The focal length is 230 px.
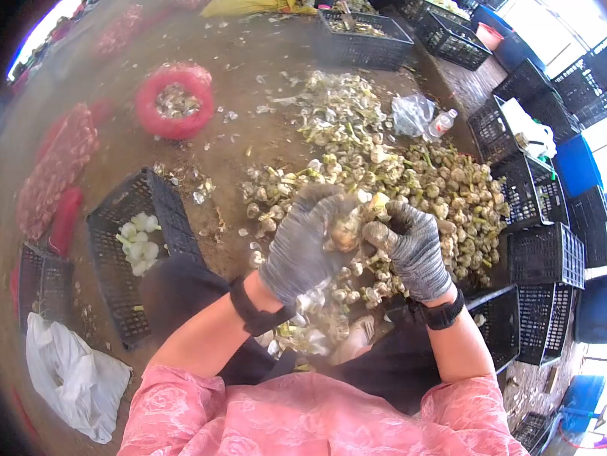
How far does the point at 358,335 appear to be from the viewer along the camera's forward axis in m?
0.620

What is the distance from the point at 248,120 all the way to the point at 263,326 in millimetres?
774

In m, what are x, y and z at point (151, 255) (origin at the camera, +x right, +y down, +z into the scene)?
(-0.463, 0.075, 0.599)

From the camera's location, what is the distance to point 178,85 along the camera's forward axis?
2.339 feet

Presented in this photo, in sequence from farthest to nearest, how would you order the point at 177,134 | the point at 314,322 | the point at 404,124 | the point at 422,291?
1. the point at 404,124
2. the point at 177,134
3. the point at 314,322
4. the point at 422,291

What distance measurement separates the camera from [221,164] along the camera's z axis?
760mm

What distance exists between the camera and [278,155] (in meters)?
0.777

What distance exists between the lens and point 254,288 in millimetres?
251

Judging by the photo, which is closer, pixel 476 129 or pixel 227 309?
pixel 227 309

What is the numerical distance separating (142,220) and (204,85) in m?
0.574

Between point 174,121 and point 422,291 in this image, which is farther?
point 174,121

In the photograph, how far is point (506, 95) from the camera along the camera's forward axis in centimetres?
73.0

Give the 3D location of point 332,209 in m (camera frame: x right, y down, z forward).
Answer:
(0.029, -0.019, 0.229)

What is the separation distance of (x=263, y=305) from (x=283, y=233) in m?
0.081

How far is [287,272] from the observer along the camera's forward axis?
23.9 cm

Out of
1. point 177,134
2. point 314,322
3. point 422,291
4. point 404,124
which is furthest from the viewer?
point 404,124

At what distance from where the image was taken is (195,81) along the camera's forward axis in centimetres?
74.5

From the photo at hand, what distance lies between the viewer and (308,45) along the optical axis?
911 mm

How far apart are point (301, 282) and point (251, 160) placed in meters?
0.623

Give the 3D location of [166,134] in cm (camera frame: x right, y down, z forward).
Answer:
(-53.5, -36.4, 74.2)

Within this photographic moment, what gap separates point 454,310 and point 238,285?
25.9cm

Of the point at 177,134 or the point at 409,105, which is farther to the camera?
the point at 409,105

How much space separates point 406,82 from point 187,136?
103.5 centimetres
